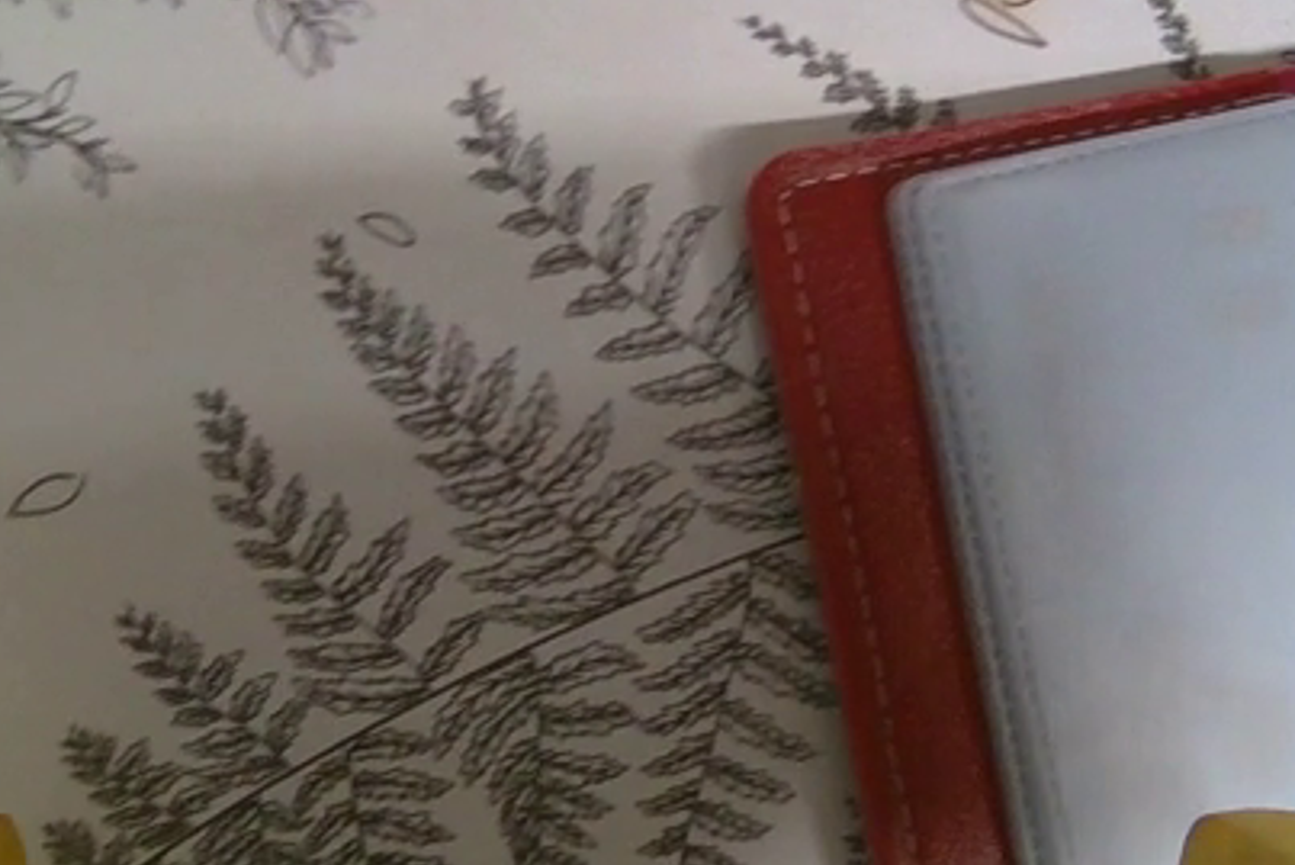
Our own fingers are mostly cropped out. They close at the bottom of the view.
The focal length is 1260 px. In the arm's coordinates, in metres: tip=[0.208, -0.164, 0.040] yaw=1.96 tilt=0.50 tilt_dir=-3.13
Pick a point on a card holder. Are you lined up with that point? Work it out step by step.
Card holder: at (856, 599)
Going straight down, the gripper lands at: (592, 761)
Gap right in the picture ≈ 0.026 m
Gap up in the picture ≈ 0.015 m
Picture right, in the arm's axes = (cos(yaw), sin(yaw)) = (cos(1.96), sin(1.96)) = (-0.379, 0.925)
Picture up, in the arm's axes = (-sin(yaw), cos(yaw)) = (-0.925, -0.379)
Move = gap right × picture right + gap up × picture up = 0.026 × (-0.379, 0.925) + 0.015 × (-0.925, -0.379) = (-0.024, 0.018) m
Goal = tip + move = (0.208, -0.164) + (-0.024, 0.018) = (0.184, -0.146) m
Distance to move = √((-0.024)² + 0.018²) = 0.030 m
Lined up (within 0.02 m)? 0.030 ≥ 0.02, so no
